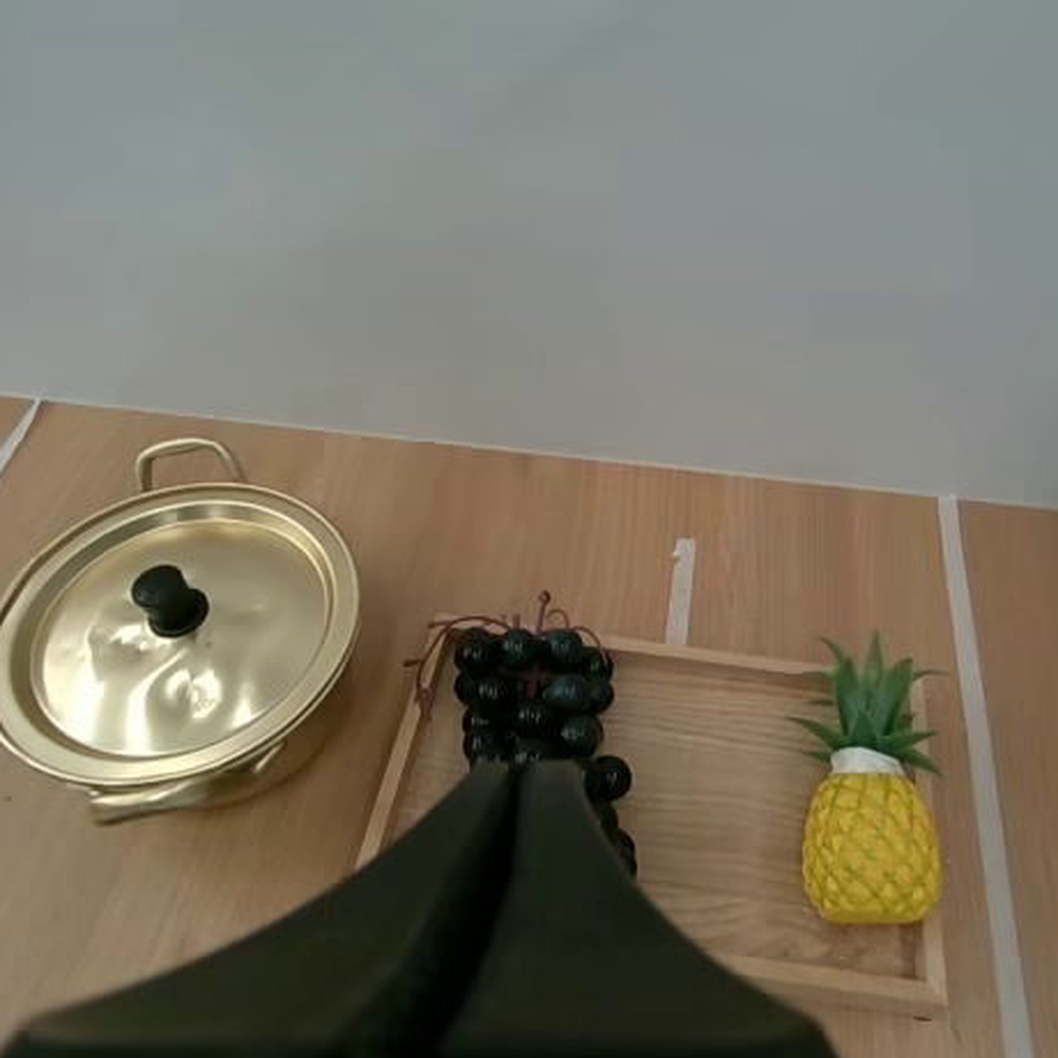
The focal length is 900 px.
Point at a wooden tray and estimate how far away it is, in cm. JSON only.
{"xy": [714, 815], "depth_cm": 43.0}
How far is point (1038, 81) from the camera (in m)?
0.37
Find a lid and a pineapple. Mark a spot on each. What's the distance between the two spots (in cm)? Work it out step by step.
Lid: pixel (182, 626), depth ≈ 40.7 cm
Pineapple: pixel (872, 852), depth ≈ 36.4 cm
Difference across the image ≈ 31.7 cm
Depth difference = 40.7 − 36.4 = 4.3 cm
Distance = √(difference across the image² + depth difference²) = √(31.7² + 4.3²) = 32.0 cm
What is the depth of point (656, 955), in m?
0.07
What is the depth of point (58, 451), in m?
0.58
